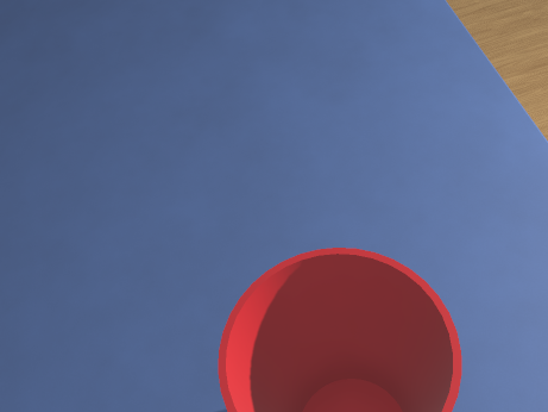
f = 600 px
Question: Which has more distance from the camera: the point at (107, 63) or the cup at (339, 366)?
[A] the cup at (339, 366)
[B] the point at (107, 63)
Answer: B

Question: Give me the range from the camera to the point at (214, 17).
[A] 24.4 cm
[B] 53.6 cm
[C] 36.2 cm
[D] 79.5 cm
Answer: B

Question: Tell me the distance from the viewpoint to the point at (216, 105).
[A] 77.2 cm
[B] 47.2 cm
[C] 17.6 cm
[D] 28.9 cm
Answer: B

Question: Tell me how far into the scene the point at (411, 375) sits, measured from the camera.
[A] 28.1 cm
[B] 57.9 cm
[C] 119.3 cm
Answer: A

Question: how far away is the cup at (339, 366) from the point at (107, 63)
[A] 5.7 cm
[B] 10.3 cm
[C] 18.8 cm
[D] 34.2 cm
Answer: D

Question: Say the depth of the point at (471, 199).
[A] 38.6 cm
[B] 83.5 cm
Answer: A

